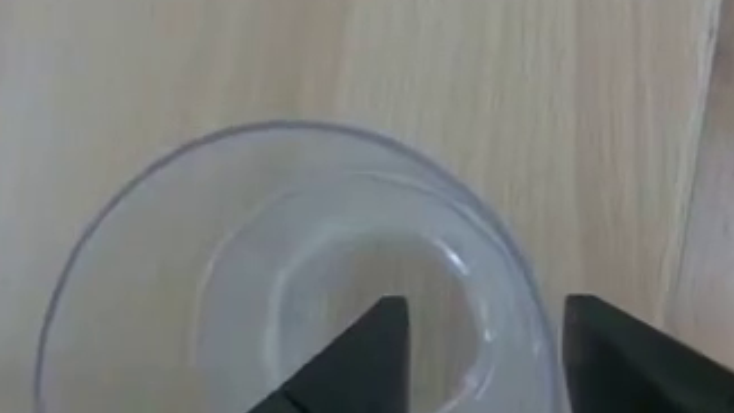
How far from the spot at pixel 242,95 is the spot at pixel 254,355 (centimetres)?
6.5 cm
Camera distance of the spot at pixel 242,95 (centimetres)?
18.6 cm
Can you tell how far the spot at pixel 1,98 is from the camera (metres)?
0.201 m
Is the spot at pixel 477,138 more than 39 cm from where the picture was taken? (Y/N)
N
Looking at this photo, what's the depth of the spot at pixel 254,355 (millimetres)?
183 mm
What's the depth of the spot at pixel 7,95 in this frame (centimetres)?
20.1 cm
